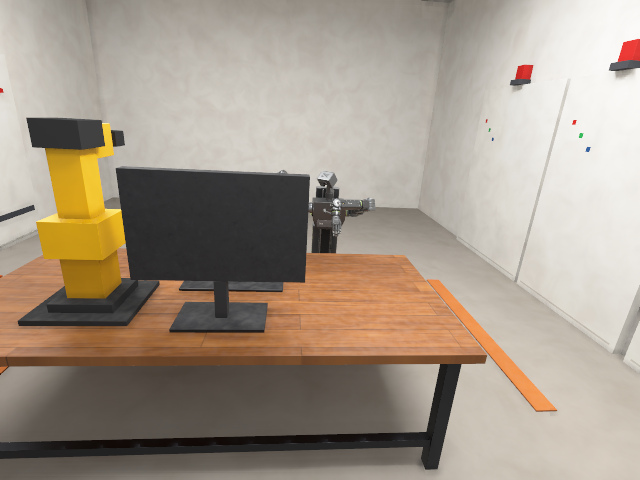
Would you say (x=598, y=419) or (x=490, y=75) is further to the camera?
(x=490, y=75)

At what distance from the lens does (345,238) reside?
552.3 centimetres

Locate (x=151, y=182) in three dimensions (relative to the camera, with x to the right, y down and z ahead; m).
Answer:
(-0.723, -0.247, 1.492)

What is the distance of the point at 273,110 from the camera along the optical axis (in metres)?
6.881

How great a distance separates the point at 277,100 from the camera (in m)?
6.827

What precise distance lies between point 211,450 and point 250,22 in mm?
6866

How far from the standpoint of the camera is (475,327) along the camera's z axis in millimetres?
3242

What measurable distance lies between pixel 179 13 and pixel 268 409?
270.55 inches

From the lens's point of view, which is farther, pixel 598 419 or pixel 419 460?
pixel 598 419

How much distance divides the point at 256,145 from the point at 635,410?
21.639ft

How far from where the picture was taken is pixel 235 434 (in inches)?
79.82

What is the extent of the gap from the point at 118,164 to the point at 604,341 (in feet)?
26.289

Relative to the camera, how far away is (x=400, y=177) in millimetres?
7527

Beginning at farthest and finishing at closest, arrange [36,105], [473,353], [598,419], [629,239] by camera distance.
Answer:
1. [36,105]
2. [629,239]
3. [598,419]
4. [473,353]

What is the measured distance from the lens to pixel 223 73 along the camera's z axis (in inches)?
259.70

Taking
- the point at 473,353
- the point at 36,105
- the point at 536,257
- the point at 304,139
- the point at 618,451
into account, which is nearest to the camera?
the point at 473,353

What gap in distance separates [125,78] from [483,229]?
680.3 cm

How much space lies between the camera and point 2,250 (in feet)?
14.205

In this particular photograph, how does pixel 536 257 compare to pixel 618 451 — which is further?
pixel 536 257

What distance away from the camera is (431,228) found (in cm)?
633.8

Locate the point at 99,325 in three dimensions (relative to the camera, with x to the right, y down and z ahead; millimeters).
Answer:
(-1040, 403, 1641)

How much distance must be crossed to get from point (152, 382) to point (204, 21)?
20.890 feet

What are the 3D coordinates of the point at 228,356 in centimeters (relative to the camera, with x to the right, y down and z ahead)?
(-39.3, 50.1, 149.5)
